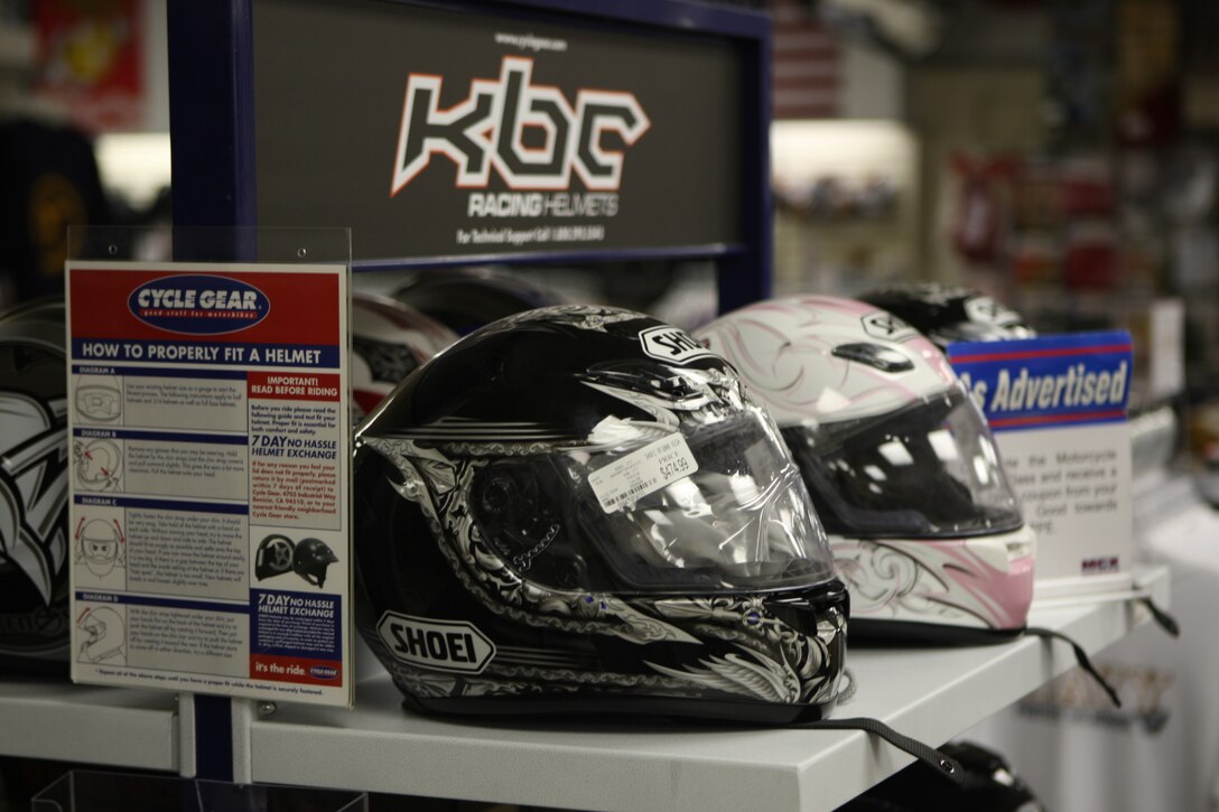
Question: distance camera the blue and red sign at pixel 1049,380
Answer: 6.7 ft

